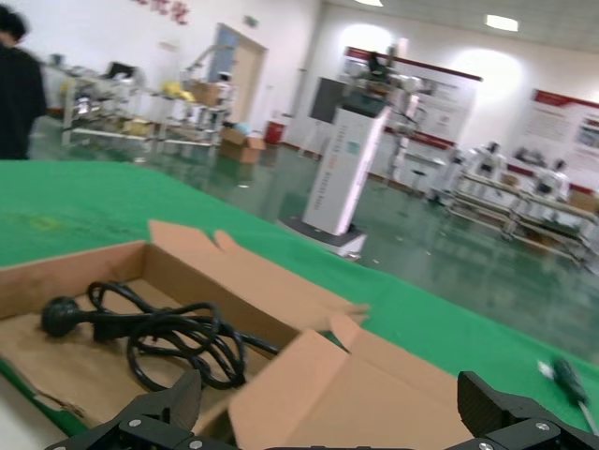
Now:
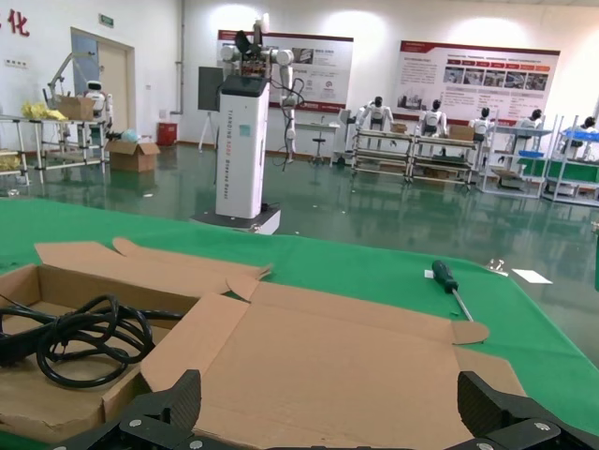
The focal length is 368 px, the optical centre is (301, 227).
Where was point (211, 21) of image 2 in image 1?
[342, 37]
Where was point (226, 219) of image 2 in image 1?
[311, 230]
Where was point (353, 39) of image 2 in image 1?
[482, 79]
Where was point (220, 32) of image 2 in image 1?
[349, 49]
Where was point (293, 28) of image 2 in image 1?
[421, 57]
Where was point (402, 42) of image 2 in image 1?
[537, 92]
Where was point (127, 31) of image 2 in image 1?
[267, 34]
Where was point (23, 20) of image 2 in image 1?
[185, 11]
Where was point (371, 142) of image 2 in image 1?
[474, 188]
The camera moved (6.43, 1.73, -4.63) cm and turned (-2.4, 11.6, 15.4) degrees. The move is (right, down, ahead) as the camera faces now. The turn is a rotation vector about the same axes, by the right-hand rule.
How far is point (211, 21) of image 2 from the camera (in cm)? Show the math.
Same point in image 1: (342, 37)
Lens distortion: small
Corrected for the turn = (342, 37) rotated by (2.4, -11.6, -15.4) degrees = (212, 21)
Disparity in x = 212 - 211 = 1 px, too small to triangulate
Estimated depth ≈ 637.0 cm
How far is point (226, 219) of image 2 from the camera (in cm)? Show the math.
Same point in image 1: (311, 230)
Lens distortion: small
Corrected for the turn = (311, 230) rotated by (2.4, -11.6, -15.4) degrees = (235, 222)
Disparity in x = 235 - 226 = 9 px, too small to triangulate
Estimated depth ≈ 253.1 cm
